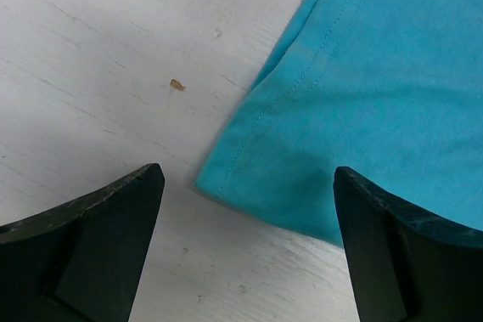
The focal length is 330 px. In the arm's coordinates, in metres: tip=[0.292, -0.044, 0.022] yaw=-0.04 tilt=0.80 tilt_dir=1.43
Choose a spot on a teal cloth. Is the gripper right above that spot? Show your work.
Teal cloth: at (397, 77)
Where the gripper would land: (245, 170)
Offset right in the image ≈ 0.071 m
Offset up in the image ≈ 0.043 m
Image right, in the arm's axes = (cos(yaw), sin(yaw)) = (cos(-0.04), sin(-0.04)) = (0.999, -0.040)
Image up, in the arm's axes = (-sin(yaw), cos(yaw)) = (0.040, 0.999)
Move = offset right × image right + offset up × image up = 0.071 × (0.999, -0.040) + 0.043 × (0.040, 0.999) = (0.073, 0.040) m
Target = tip + move = (0.292, -0.044) + (0.073, 0.040) = (0.365, -0.004) m
Length of the move = √(0.073² + 0.040²) = 0.083 m
Lined up (within 0.02 m)? 0.083 ≥ 0.02, so no
